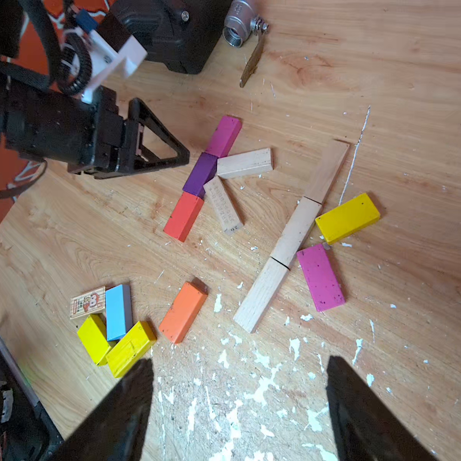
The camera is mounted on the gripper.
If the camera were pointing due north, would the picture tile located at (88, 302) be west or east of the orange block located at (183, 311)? West.
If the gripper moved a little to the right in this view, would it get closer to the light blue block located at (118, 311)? No.
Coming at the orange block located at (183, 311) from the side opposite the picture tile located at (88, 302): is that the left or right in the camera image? Right.
